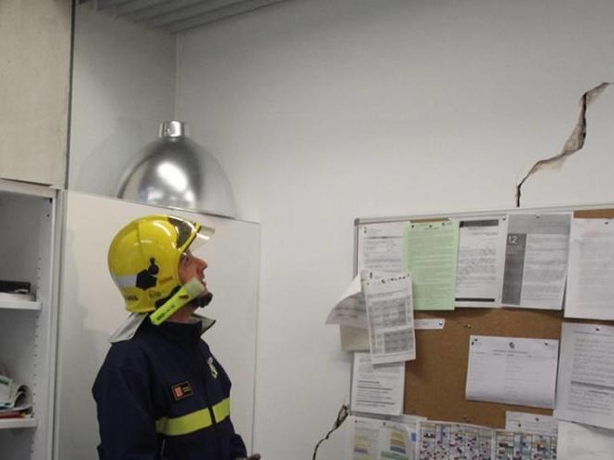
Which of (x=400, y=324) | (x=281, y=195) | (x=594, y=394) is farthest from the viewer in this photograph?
(x=281, y=195)

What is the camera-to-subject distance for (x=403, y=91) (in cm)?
266

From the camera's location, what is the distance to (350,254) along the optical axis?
8.97ft

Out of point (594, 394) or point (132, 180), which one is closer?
point (594, 394)

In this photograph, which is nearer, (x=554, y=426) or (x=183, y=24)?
(x=554, y=426)

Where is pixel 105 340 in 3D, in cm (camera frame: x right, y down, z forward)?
(-67, 37, 240)

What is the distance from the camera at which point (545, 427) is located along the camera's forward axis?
2.21m

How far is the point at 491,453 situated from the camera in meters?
2.30

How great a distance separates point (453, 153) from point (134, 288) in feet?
3.86

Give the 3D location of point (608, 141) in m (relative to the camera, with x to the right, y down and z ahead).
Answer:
(0.93, -0.27, 2.21)

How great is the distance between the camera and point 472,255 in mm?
2401

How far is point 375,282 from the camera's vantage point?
101 inches

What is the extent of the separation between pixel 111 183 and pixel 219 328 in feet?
2.79

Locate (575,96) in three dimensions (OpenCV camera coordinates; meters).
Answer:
(0.85, -0.42, 2.27)

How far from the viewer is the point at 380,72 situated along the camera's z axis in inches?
108

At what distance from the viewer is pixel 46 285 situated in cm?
223

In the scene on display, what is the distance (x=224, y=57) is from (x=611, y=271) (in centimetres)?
191

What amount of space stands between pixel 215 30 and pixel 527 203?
1.67 meters

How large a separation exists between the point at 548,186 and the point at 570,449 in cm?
82

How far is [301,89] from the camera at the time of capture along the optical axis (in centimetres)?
295

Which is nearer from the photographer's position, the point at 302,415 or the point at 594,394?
the point at 594,394

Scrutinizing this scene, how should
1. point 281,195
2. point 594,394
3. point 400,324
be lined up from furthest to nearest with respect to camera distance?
point 281,195
point 400,324
point 594,394

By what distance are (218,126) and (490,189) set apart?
1.32 m
